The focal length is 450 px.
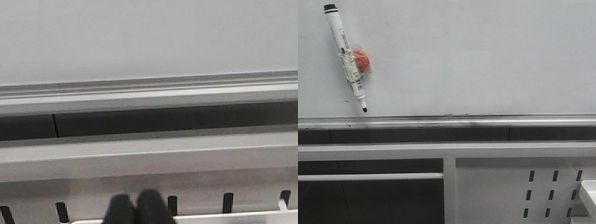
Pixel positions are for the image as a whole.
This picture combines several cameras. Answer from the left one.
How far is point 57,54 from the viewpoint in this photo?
29.1cm

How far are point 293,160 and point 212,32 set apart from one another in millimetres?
109

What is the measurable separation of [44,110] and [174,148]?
0.09 meters

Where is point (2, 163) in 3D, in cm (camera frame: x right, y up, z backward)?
(-9.8, -3.4, -30.4)

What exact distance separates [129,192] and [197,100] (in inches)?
3.76

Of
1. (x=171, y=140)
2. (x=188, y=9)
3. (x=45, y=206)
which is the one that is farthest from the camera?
(x=45, y=206)

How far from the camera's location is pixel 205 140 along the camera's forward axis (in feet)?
1.02

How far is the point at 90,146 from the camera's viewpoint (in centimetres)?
30.8

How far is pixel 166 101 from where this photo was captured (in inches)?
11.80

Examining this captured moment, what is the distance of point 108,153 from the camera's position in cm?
30.3

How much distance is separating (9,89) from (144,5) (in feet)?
0.36

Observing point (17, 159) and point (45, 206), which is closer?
point (17, 159)

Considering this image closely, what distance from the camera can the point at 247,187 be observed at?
1.137 feet

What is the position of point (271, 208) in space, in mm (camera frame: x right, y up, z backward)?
(95, -75, -357)

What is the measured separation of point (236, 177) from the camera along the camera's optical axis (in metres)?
0.34

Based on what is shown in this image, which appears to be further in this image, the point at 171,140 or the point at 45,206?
the point at 45,206

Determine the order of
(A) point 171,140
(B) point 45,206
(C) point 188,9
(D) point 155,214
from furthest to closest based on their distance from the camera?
(B) point 45,206 → (A) point 171,140 → (C) point 188,9 → (D) point 155,214

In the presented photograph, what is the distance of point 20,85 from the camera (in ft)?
1.00

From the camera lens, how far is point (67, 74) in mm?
303

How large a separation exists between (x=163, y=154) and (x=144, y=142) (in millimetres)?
16

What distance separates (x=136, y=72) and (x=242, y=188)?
4.82 inches

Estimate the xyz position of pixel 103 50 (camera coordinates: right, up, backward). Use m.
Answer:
(-0.029, 0.039, -0.291)

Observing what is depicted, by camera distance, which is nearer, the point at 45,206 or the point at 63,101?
the point at 63,101
